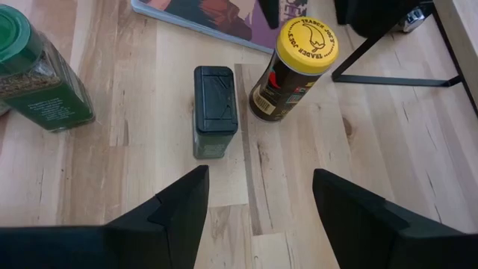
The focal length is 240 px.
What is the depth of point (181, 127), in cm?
25.8
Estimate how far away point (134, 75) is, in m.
0.266
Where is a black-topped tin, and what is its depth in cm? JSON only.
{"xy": [213, 110], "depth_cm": 18.1}
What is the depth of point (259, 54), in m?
0.309
